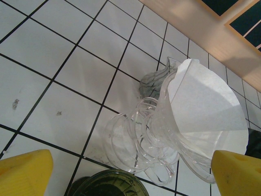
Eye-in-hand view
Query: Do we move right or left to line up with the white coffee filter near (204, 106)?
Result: From what I can see, right.
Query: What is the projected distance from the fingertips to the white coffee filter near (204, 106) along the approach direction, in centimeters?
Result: 9.9 cm or so.
